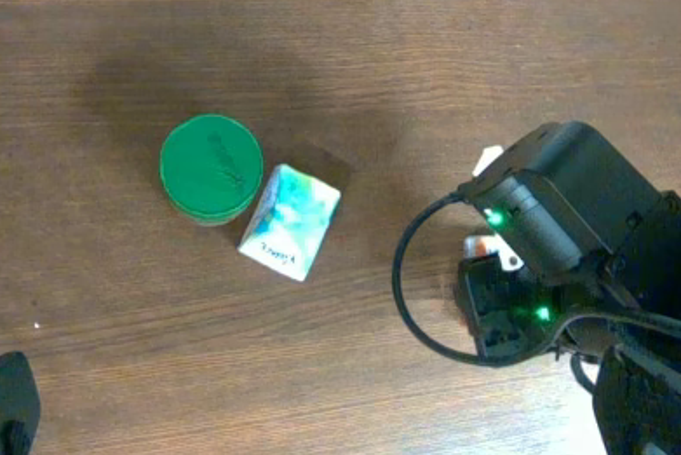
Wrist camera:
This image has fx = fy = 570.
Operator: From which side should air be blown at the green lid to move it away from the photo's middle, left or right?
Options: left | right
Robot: right
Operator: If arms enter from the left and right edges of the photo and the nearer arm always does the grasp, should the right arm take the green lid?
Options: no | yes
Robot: no
